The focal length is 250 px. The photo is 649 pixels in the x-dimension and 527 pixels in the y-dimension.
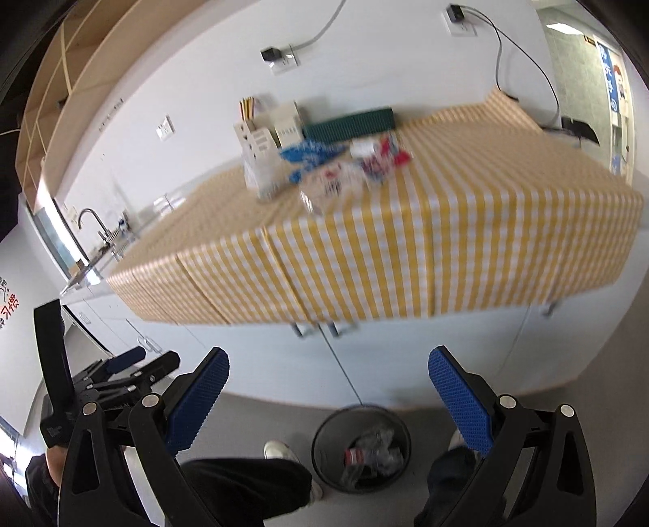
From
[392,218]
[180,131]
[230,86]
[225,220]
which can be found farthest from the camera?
[180,131]

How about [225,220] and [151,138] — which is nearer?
[225,220]

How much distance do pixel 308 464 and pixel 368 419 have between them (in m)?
0.31

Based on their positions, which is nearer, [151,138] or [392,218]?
[392,218]

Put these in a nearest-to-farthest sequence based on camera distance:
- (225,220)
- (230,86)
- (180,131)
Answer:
(225,220) → (230,86) → (180,131)

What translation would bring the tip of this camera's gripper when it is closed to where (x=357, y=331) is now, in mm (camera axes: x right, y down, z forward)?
(59, 68, 336)

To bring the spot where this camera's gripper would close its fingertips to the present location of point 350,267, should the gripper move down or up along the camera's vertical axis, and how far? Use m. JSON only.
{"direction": "up", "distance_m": 0.048}

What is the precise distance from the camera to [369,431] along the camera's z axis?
0.62 metres

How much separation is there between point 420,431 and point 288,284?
698 mm

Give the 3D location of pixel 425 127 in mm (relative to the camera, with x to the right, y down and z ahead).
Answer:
(272, -408, 560)

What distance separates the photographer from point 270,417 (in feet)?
2.89

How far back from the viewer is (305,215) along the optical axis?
29.8 cm

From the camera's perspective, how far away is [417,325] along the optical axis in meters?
0.42

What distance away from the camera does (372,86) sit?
595 mm

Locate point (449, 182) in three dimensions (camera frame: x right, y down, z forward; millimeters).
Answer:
(150, -114, 263)

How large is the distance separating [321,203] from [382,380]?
48.2 cm

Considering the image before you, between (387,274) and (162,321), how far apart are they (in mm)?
591

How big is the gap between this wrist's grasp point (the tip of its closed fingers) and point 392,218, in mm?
181

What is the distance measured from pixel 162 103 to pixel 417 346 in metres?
1.23

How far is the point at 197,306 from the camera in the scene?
459 mm

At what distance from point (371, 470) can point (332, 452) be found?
152 millimetres

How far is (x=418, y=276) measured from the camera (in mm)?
306

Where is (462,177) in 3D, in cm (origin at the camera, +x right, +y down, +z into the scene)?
(17.3, -12.6, 26.6)

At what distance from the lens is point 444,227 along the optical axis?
0.831 ft

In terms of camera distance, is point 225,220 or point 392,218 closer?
point 392,218

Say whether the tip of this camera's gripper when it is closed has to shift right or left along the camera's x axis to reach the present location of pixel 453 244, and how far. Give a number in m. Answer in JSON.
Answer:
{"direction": "right", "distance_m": 0.147}

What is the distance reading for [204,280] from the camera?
391 mm
